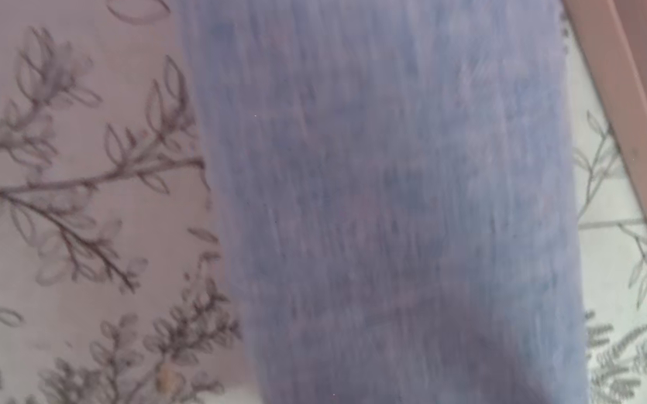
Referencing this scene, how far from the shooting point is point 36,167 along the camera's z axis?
110mm

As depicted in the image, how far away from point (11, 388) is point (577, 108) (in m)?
0.13

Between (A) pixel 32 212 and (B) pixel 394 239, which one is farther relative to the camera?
(A) pixel 32 212

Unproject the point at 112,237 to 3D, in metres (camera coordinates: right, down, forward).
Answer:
(-0.040, 0.006, 0.113)

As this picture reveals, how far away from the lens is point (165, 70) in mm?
108

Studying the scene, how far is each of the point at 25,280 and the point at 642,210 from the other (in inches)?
5.49

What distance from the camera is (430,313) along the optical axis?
82 mm

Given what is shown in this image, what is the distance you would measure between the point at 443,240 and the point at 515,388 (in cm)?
2.7

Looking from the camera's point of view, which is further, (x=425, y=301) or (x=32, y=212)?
(x=32, y=212)

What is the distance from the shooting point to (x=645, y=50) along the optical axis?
0.09m

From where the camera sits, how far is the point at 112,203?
0.11m

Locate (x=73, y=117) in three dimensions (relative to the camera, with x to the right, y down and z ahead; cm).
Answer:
(-4.5, -1.5, 10.8)

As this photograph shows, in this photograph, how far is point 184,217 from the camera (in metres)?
0.11

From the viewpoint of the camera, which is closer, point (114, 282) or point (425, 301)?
point (425, 301)

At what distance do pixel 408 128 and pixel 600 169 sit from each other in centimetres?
7.1

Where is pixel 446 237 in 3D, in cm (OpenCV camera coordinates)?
(2.0, 0.5, 8.1)

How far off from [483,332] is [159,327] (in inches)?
2.68

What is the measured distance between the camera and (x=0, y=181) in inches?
4.31

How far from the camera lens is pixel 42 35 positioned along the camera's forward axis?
0.10m

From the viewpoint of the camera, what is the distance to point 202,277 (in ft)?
0.38
